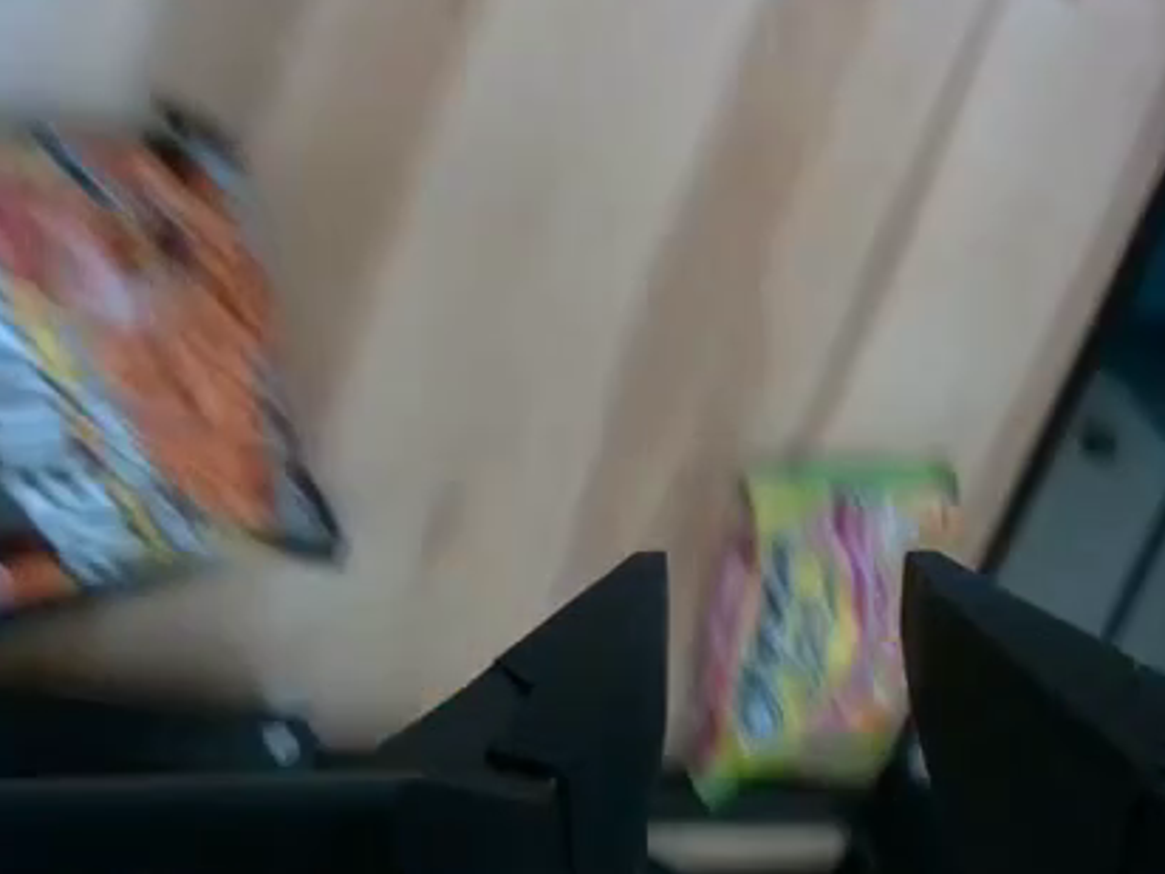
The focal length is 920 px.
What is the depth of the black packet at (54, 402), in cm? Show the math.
Physical size ~ 11.5 cm
Edge pixels: (26, 121), (73, 591)
Size in pixels = sqrt((73 - 26)**2 + (591 - 121)**2) = 472 px
Distance from the camera = focal length * physical size / size in pixels = 920 * 11.5 / 472 = 22.4 cm
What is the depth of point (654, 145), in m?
0.320
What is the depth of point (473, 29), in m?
0.280
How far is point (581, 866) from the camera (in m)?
0.064
